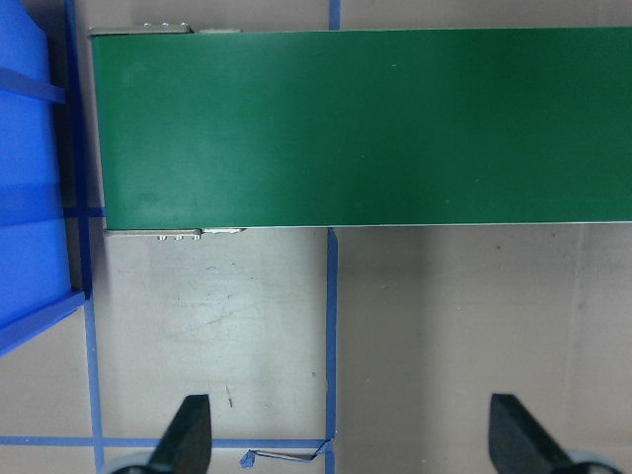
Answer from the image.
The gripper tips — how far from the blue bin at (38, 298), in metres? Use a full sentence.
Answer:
The distance from the fingertips to the blue bin at (38, 298) is 0.340 m.
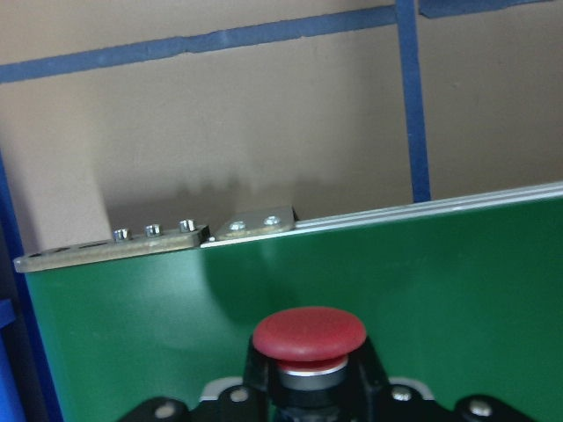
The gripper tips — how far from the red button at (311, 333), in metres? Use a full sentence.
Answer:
The distance from the fingertips to the red button at (311, 333) is 0.028 m.
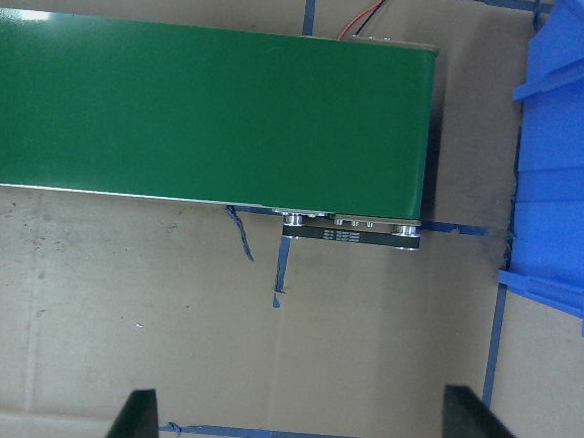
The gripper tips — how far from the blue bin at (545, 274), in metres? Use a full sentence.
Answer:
The distance from the fingertips to the blue bin at (545, 274) is 0.369 m.
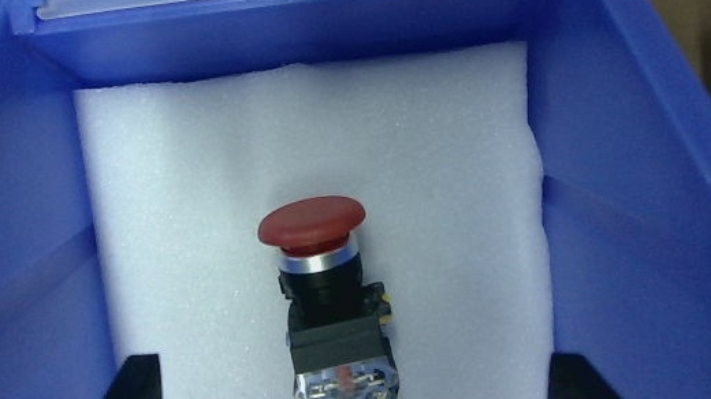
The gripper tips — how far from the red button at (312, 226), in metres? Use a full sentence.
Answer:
The distance from the fingertips to the red button at (312, 226) is 0.058 m.
